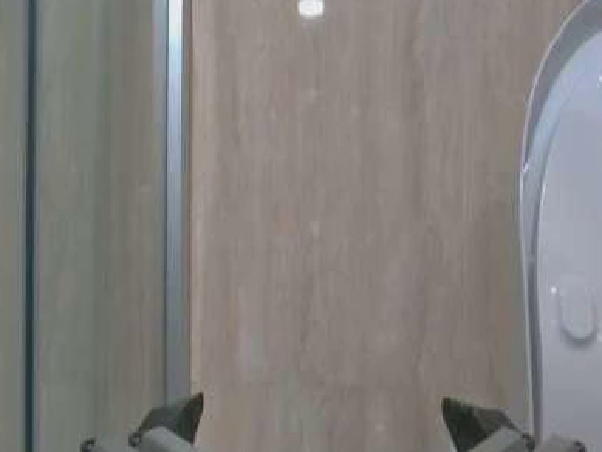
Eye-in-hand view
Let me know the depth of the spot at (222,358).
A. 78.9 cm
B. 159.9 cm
A. 78.9 cm
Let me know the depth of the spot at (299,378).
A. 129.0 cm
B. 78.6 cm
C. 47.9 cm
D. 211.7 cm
B. 78.6 cm
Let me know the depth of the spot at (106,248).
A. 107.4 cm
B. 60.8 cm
B. 60.8 cm
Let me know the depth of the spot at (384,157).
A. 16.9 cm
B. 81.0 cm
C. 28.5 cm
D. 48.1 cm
B. 81.0 cm
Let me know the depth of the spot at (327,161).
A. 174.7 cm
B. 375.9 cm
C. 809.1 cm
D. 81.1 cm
D. 81.1 cm
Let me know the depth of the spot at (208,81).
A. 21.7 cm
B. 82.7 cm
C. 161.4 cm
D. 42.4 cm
B. 82.7 cm
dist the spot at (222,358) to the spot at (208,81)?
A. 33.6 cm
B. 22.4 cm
A. 33.6 cm
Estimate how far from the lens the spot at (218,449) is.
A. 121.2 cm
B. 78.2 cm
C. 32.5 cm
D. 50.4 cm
B. 78.2 cm
